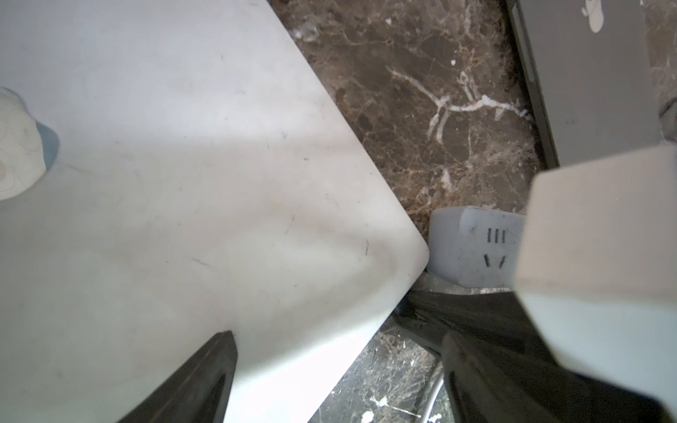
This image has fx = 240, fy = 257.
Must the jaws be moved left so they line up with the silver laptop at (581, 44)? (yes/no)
No.
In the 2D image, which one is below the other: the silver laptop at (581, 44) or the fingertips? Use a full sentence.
The fingertips appear below the silver laptop at (581, 44) in the 2D image.
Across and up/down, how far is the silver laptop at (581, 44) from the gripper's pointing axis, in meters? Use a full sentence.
Aligning the claw with the silver laptop at (581, 44) in the gripper frame takes 0.213 m right and 0.116 m up.
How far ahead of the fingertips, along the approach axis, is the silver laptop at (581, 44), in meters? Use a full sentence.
Along the gripper's pointing direction, the silver laptop at (581, 44) lies ahead of the fingertips by 0.181 m.
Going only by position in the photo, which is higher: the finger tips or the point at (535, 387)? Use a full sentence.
In the photo, the finger tips appear higher than the point at (535, 387).
